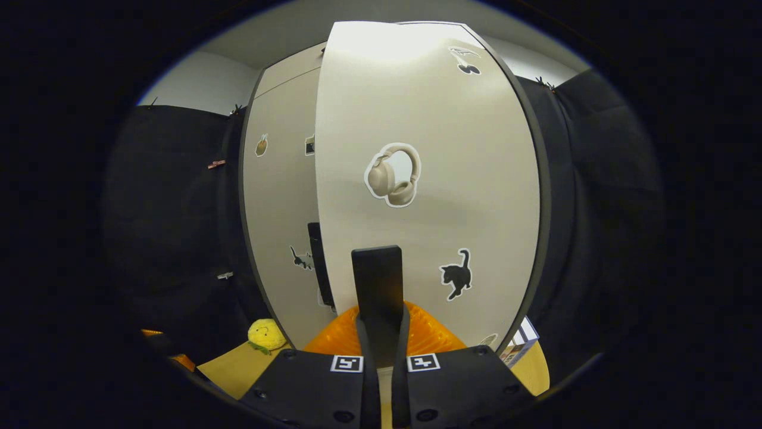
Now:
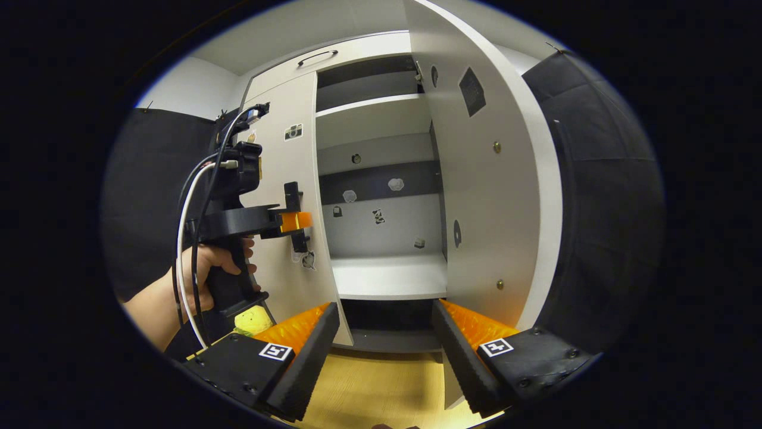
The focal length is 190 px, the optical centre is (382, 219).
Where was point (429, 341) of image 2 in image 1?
hidden
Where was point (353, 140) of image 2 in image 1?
hidden
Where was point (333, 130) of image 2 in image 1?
hidden
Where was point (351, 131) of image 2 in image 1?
hidden
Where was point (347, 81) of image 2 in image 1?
hidden
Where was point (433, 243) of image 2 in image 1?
hidden
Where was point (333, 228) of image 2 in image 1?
hidden
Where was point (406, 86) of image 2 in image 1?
hidden
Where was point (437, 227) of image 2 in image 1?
hidden
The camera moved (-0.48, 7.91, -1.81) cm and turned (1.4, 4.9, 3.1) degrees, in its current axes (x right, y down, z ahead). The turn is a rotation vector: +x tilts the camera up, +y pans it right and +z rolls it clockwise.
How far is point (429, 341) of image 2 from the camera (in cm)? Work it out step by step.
Same point in image 1: hidden, so can't triangulate
Depth ≈ 39.8 cm
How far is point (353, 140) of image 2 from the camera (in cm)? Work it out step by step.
Same point in image 1: hidden, so can't triangulate
Depth ≈ 57.9 cm
